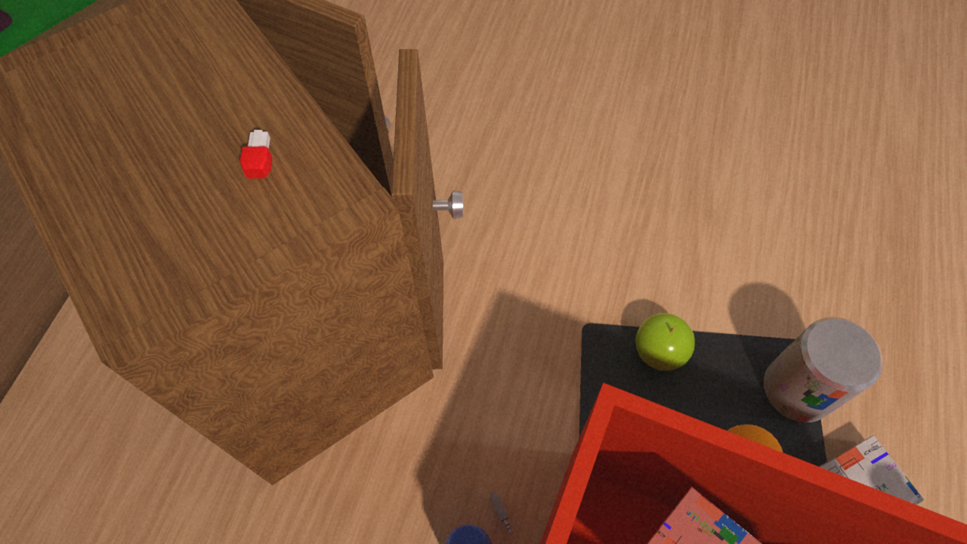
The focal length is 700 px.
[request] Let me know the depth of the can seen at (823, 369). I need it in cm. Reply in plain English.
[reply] Somewhere near 64.1 centimetres.
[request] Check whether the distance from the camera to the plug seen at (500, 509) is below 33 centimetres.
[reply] No
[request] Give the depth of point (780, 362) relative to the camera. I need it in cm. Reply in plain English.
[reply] Estimated at 70.7 centimetres.
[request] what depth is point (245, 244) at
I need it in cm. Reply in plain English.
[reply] 44.6 centimetres or so.
